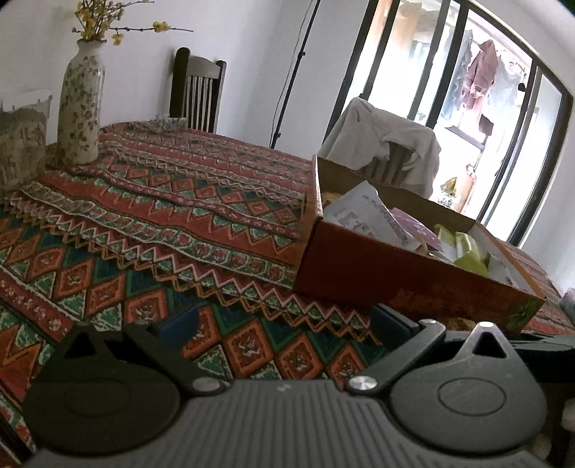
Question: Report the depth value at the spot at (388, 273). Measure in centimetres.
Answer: 20.5

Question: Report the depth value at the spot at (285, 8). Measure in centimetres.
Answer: 136.0

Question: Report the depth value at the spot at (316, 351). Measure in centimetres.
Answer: 17.8

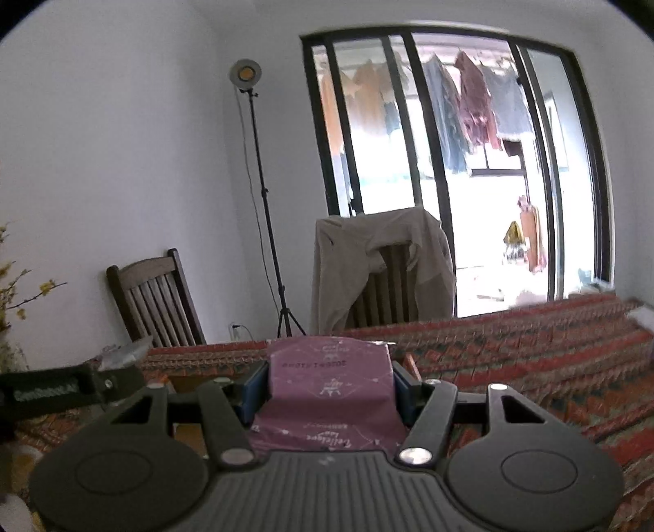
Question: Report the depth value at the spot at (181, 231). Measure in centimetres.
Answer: 123.2

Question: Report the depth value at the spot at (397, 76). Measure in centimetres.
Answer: 165.6

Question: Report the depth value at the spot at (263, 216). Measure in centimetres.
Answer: 175.0

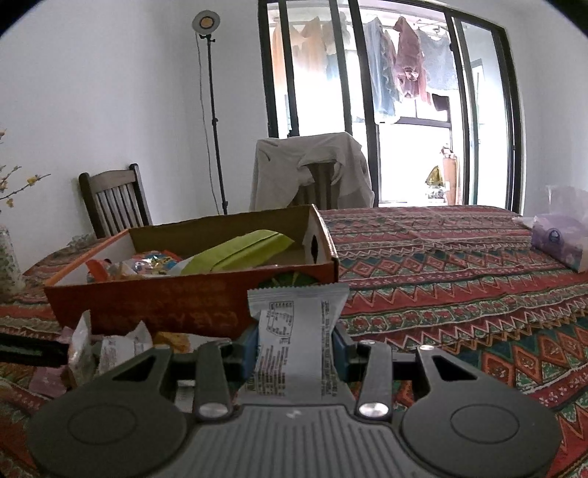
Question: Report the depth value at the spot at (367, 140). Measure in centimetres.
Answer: 188.1

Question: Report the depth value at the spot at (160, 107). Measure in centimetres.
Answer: 129.0

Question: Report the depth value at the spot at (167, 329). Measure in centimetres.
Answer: 23.0

